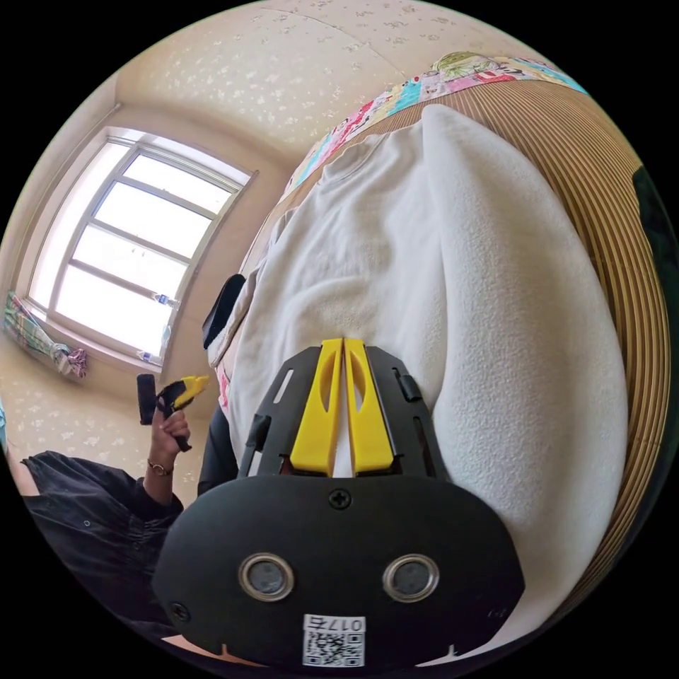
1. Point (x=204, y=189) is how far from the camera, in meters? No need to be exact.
1.47
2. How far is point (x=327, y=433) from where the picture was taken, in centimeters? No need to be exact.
7
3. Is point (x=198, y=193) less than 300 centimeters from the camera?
yes
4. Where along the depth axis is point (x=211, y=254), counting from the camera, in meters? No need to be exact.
1.52
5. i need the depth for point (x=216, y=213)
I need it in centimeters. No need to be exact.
162
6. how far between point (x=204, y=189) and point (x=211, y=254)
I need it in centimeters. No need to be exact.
93
